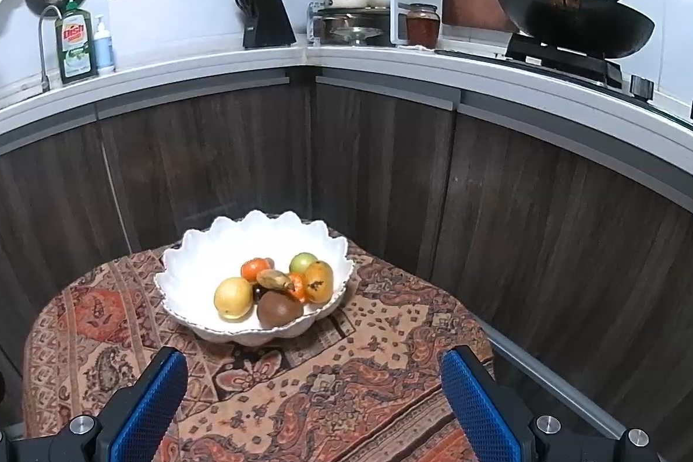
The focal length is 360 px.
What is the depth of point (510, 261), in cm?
46.2
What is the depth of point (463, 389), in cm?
9.3
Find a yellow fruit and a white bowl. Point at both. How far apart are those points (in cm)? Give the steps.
Yellow fruit: at (232, 296), depth ~ 46.7 cm
White bowl: at (213, 254), depth ~ 58.4 cm
Offset in the image plane ~ 8.0 cm
Depth offset = 58.4 - 46.7 = 11.7 cm
Straight-line distance = sqrt(offset in the image plane**2 + depth offset**2) = sqrt(8.0**2 + 11.7**2) = 14.2 cm
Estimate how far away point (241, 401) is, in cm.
38.5
